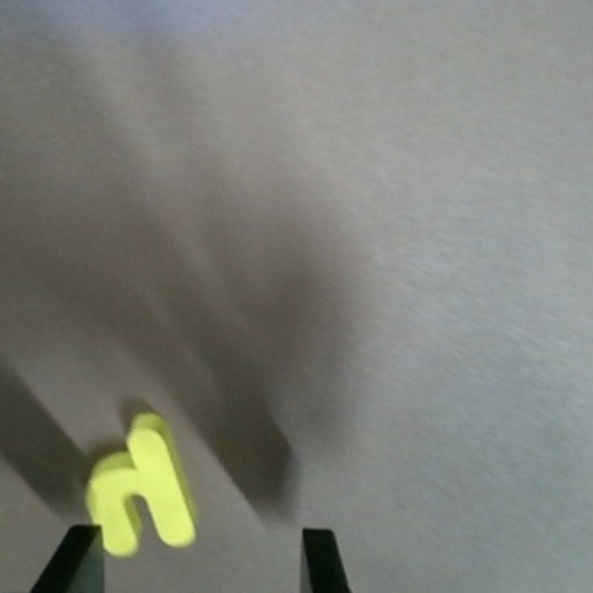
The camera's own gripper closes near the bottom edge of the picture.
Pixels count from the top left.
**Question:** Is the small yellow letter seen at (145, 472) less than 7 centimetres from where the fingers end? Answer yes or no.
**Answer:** Yes

